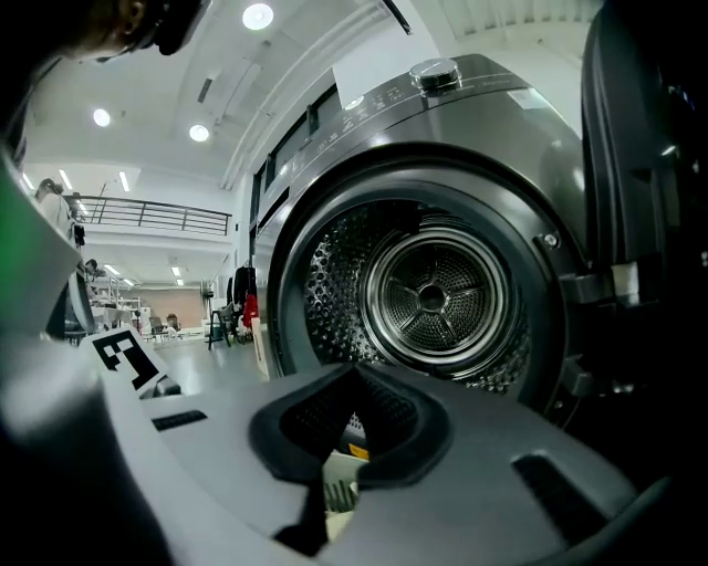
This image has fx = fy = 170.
<question>Looking at this photo, what's the depth of pixel (337,321)?</question>
<answer>57.3 centimeters.</answer>
<question>Could you figure out which of pixel (233,231) and pixel (461,242) is farther away?</question>
<answer>Pixel (233,231).</answer>
<question>State how much farther from the camera pixel (462,276) is than pixel (371,200).</question>
<answer>31.7 centimeters.</answer>
<question>In terms of distance from the camera, does pixel (303,331) exceed pixel (221,345)?</question>
<answer>Nope.</answer>
